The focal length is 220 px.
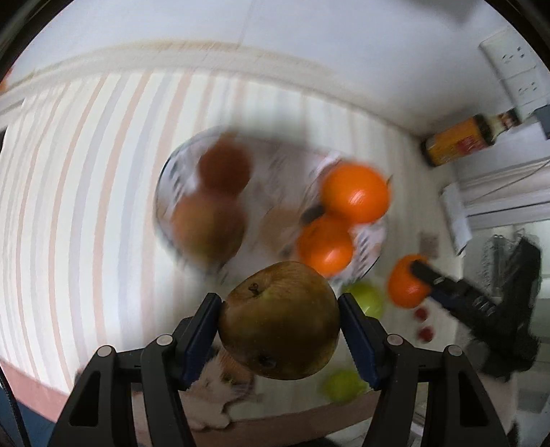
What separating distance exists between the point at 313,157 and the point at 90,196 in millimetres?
286

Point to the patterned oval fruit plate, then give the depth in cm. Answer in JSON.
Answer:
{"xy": [367, 253], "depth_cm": 27.0}

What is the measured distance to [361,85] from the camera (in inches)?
11.33

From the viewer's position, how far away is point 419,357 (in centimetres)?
5.9

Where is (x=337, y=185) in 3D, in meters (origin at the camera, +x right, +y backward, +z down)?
(0.065, -0.223, -0.040)

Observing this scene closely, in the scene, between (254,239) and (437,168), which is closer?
(254,239)

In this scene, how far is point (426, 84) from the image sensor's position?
0.239 metres

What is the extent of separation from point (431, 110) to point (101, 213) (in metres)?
0.545

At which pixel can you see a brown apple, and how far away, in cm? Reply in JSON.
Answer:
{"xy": [279, 319], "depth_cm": 8.3}

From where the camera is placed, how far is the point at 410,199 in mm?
345

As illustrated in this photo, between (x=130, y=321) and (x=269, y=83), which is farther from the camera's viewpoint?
(x=269, y=83)

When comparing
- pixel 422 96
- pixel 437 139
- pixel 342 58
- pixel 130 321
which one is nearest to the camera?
pixel 130 321

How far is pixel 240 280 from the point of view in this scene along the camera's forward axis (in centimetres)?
24.4

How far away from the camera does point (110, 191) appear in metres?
0.209

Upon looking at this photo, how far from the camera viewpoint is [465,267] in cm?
39.5

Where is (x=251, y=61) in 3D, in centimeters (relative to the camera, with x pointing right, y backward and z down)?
(-3.3, -25.0, -23.0)

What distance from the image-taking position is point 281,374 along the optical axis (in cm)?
8.4

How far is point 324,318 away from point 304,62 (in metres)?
0.327

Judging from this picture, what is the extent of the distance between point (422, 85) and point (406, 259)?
28.4cm
